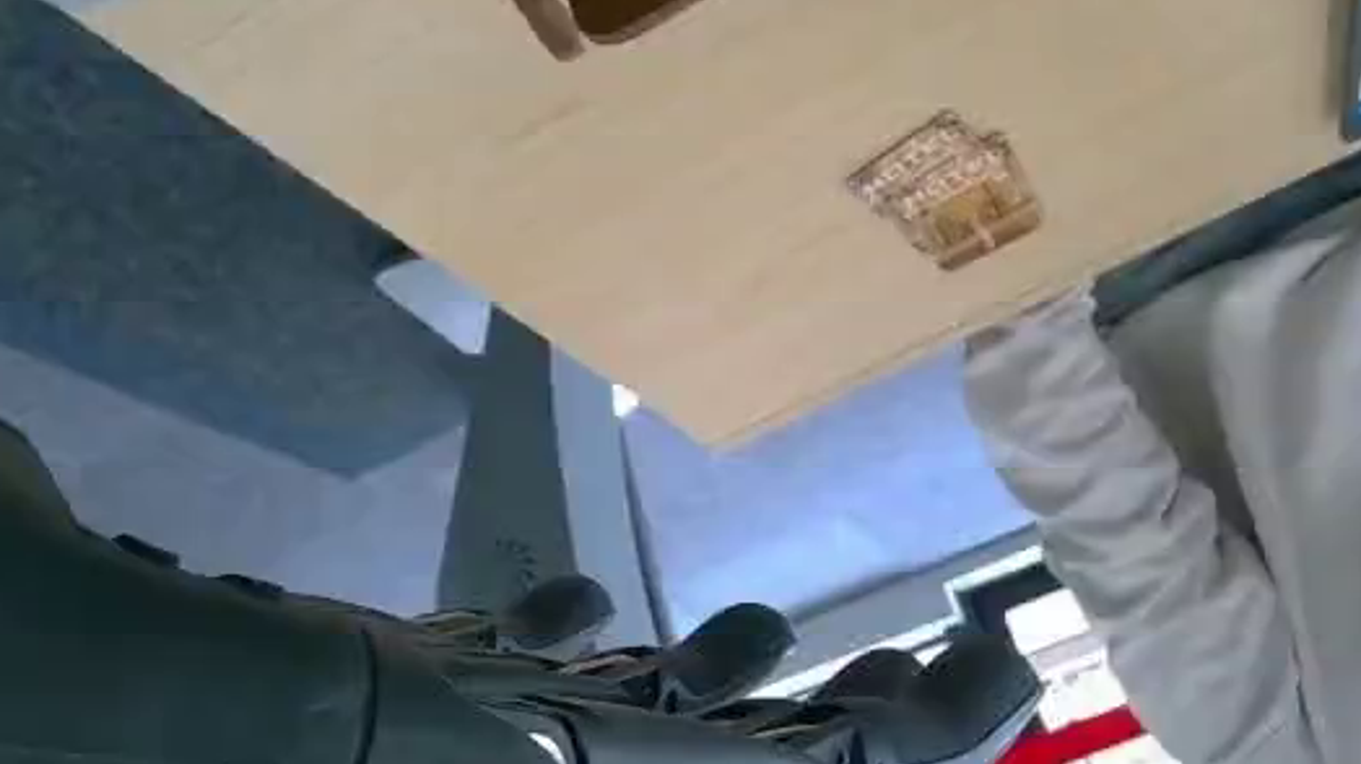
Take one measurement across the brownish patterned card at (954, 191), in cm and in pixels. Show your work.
Physical size ≈ 6.1 cm
Edges: (900, 228), (1013, 153)
Size in pixels = √((1013 - 900)² + (228 - 153)²) = 136 px
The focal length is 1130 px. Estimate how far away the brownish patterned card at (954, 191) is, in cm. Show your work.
Depth = focal length × physical size / size in pixels = 1130 × 6.1 / 136 = 50.7 cm
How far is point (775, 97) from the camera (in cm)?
43.5
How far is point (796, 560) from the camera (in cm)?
300.6
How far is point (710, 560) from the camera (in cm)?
284.3
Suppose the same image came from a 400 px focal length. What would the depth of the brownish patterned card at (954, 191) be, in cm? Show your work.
Depth = focal length × physical size / size in pixels = 400 × 6.1 / 136 = 17.9 cm
